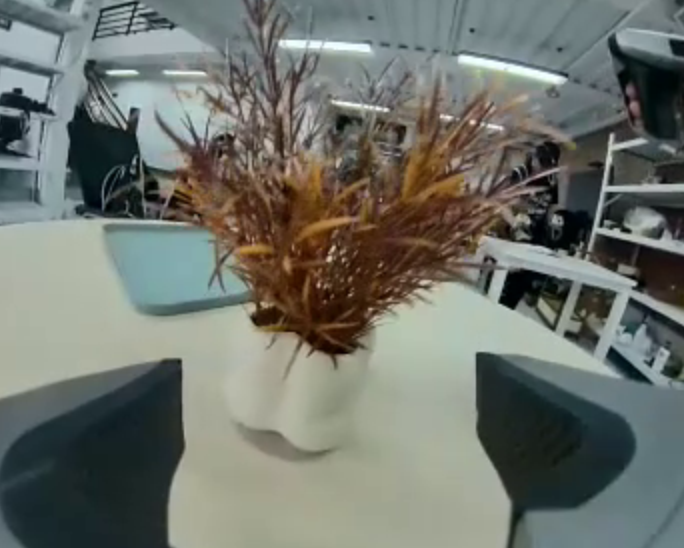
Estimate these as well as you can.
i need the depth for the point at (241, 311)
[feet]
1.2 ft
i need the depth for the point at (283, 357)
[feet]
0.6 ft
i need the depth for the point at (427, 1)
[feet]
7.1 ft
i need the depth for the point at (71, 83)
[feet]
6.0 ft
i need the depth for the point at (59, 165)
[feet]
6.8 ft
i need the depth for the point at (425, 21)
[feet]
8.4 ft
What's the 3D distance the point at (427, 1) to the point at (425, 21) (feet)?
1.3 ft
